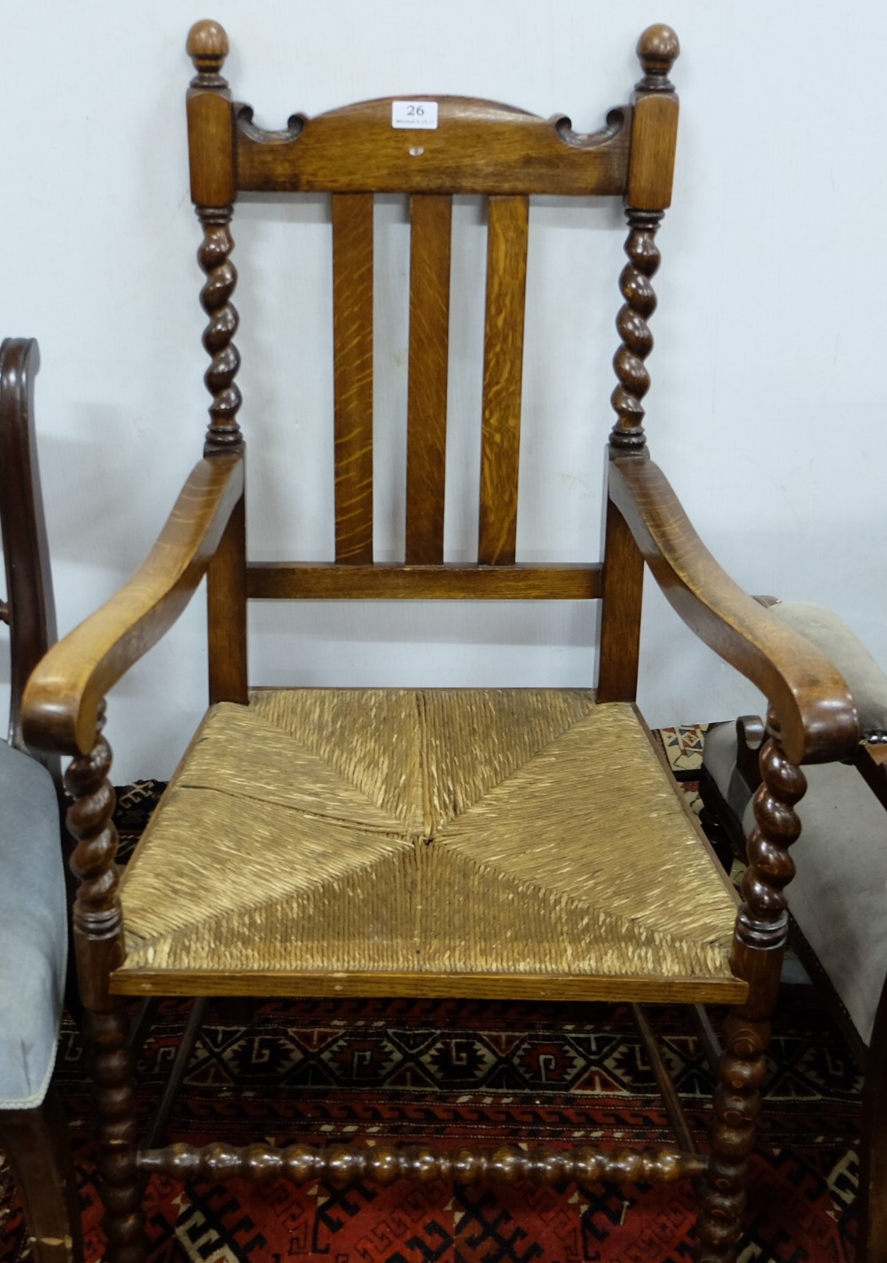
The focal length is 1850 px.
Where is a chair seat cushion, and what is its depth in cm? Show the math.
Location: (427, 851)
Opposite edges: (139, 846), (710, 857)
Span in pixels = √((710 − 139)² + (857 − 846)²) = 571 px
True span ≈ 53.4 cm
Distance = focal length × true span / span in pixels = 1850 × 53.4 / 571 = 173.0 cm
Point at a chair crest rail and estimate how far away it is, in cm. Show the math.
Location: (434, 152)
Opposite edges: (237, 152), (627, 152)
Span in pixels = 627 − 237 = 390 px
True span ≈ 39.5 cm
Distance = focal length × true span / span in pixels = 1850 × 39.5 / 390 = 187.4 cm
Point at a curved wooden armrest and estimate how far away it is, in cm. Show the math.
Location: (735, 620)
Opposite edges: (612, 464), (849, 754)
Span in pixels = √((849 − 612)² + (754 − 464)²) = 375 px
True span ≈ 32.6 cm
Distance = focal length × true span / span in pixels = 1850 × 32.6 / 375 = 160.8 cm
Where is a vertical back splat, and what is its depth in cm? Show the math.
Location: (353, 372)
Opposite edges: (350, 193), (355, 562)
Span in pixels = √((355 − 350)² + (562 − 193)²) = 369 px
True span ≈ 38.6 cm
Distance = focal length × true span / span in pixels = 1850 × 38.6 / 369 = 193.5 cm
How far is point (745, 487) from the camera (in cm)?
217.1
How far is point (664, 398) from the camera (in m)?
2.106
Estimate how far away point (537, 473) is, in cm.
212.7
